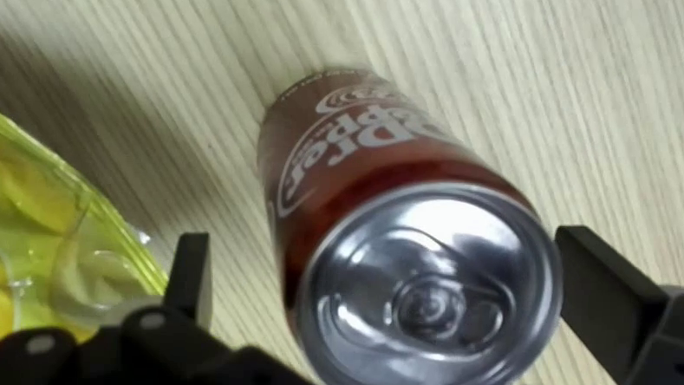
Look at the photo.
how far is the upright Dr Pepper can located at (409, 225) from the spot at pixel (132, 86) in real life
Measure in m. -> Roughly 0.120 meters.
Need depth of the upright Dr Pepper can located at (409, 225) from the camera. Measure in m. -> I'd estimate 0.125 meters.
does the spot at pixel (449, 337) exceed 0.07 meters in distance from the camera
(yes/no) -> yes
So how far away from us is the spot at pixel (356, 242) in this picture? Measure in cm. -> Somewhere near 12.5 centimeters.
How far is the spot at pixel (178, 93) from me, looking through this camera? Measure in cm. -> Close to 20.5 centimeters.
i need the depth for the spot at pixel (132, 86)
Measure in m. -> Its depth is about 0.202 meters.
